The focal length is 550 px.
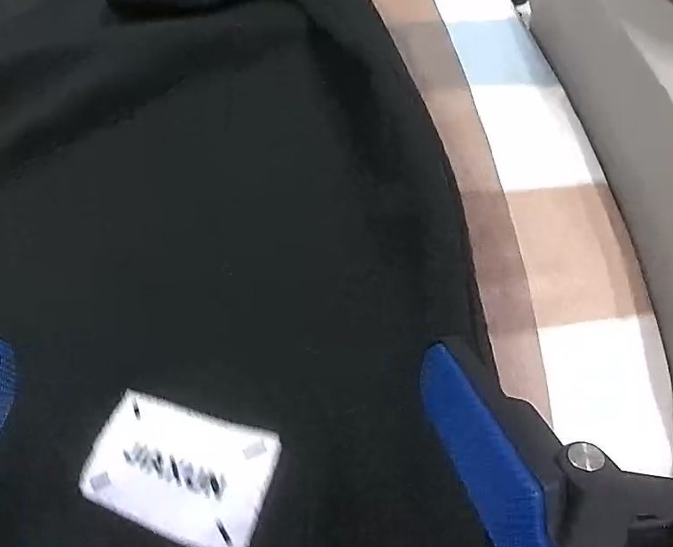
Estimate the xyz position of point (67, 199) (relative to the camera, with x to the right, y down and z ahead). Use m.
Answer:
(-0.133, -0.036, 0.245)

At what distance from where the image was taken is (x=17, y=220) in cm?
23.8

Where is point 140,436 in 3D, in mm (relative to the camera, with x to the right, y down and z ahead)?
(-68, 61, 182)

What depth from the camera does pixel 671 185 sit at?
0.648 ft

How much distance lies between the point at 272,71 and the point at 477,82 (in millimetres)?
117

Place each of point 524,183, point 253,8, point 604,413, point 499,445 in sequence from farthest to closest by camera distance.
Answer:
point 253,8 > point 524,183 > point 604,413 > point 499,445

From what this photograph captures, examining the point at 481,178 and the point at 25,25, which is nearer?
the point at 481,178

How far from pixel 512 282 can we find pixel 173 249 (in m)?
0.14

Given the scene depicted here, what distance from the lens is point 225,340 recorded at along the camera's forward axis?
206mm

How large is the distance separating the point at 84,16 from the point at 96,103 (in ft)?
0.43

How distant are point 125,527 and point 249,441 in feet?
0.17

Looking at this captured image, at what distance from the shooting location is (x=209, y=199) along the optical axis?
245 mm

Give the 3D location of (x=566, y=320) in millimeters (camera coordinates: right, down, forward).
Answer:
(93, 21, 205)

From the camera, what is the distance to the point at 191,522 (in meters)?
0.16

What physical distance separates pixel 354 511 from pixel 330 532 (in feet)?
0.03

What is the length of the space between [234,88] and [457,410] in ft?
0.77

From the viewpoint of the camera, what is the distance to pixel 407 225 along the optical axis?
0.739 feet

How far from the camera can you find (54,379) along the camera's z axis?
0.20 m

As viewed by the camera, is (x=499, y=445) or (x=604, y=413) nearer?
(x=499, y=445)

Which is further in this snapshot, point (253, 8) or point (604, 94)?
point (253, 8)

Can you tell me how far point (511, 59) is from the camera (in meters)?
0.29

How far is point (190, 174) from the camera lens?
253 mm

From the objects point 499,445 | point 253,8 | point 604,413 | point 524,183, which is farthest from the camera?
point 253,8
